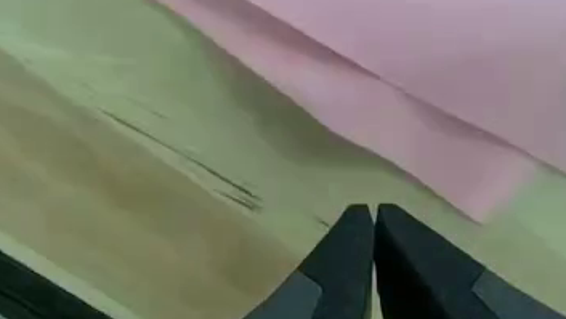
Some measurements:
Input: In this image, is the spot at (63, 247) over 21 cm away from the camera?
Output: no
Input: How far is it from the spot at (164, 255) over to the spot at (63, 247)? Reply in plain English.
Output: Estimated: 2.9 cm.
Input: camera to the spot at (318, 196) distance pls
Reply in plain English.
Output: Roughly 13.6 cm from the viewpoint.
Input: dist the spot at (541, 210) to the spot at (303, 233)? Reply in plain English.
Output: 6.2 cm
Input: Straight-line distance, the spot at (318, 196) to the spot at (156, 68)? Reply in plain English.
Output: approx 5.2 cm
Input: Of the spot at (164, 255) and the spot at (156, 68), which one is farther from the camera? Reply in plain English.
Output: The spot at (164, 255) is more distant.
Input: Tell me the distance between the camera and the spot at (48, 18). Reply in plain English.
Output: I'd estimate 12.8 cm.
